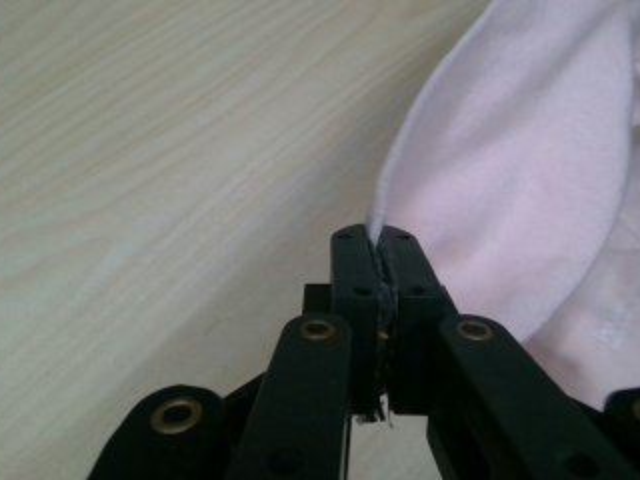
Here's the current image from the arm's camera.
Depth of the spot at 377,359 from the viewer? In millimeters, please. 80 mm
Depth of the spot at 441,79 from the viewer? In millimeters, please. 109 mm
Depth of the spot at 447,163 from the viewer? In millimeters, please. 113 mm
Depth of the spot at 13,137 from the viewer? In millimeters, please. 200 mm
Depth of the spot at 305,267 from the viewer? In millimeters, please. 190 mm
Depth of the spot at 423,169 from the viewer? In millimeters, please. 112 mm
